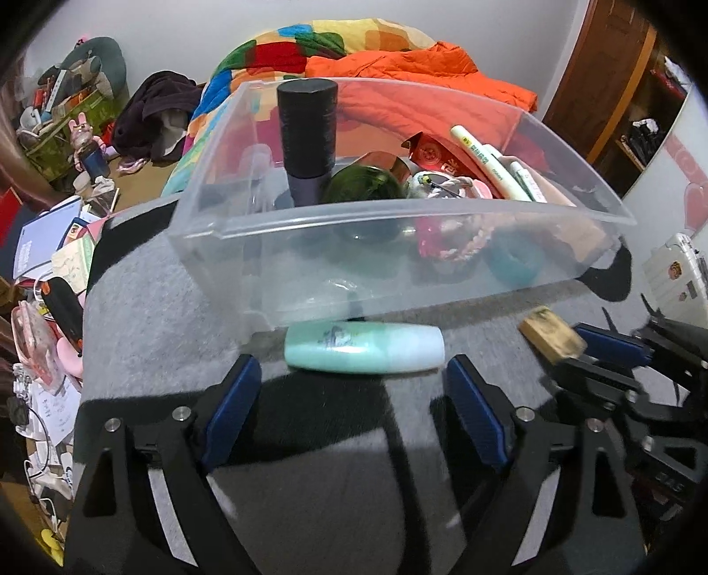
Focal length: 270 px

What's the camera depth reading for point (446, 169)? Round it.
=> 17cm
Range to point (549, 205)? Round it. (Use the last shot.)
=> 9cm
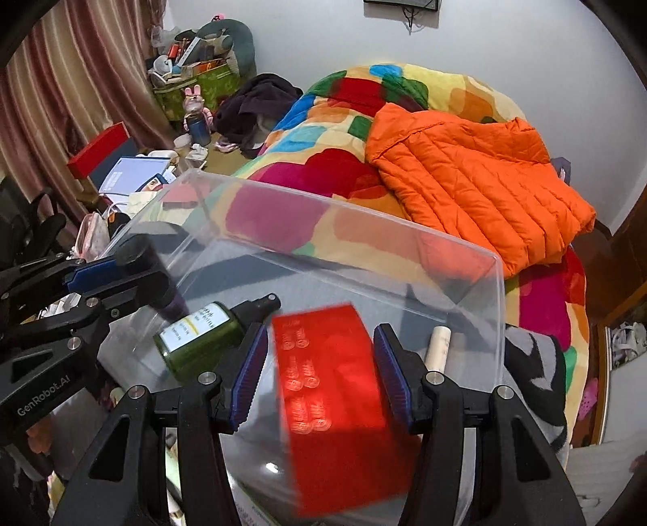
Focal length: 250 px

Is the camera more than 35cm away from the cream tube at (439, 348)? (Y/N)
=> N
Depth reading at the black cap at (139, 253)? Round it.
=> 11cm
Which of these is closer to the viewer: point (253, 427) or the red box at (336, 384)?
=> the red box at (336, 384)
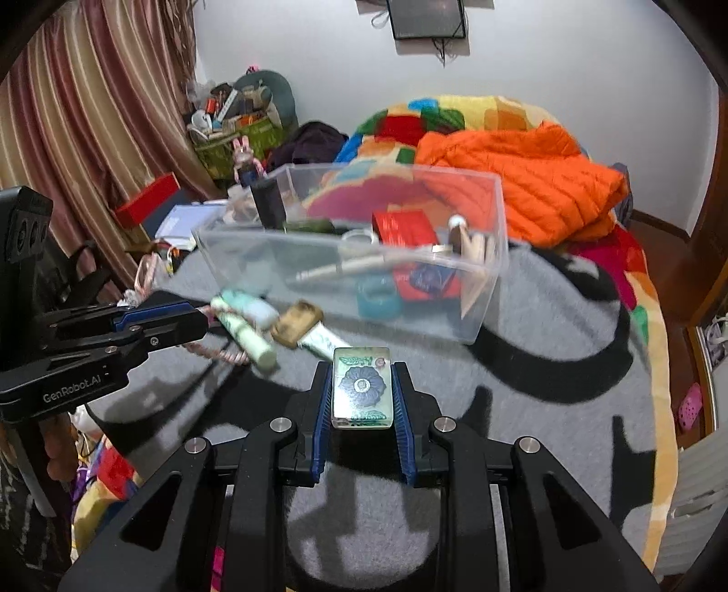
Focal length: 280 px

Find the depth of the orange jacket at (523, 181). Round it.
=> 41cm
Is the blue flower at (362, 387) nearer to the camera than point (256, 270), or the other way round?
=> the blue flower at (362, 387)
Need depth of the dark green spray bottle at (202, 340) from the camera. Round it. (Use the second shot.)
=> 13cm
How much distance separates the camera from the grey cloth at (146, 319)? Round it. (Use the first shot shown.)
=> 12cm
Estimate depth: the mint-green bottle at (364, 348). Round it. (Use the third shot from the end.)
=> 11cm
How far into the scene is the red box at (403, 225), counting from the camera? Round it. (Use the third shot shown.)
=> 26cm
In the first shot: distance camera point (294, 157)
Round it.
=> 11cm
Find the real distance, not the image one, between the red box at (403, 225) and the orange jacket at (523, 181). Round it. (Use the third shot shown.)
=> 33cm
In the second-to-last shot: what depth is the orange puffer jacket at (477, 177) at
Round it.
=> 32cm
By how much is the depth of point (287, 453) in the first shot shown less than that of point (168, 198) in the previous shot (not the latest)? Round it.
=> 8cm
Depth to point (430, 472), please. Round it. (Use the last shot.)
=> 6cm
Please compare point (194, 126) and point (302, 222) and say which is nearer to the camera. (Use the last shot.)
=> point (302, 222)
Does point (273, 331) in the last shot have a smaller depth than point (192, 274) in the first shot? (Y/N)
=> N
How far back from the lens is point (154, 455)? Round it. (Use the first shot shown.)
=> 5cm
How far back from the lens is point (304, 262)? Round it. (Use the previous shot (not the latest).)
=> 22cm
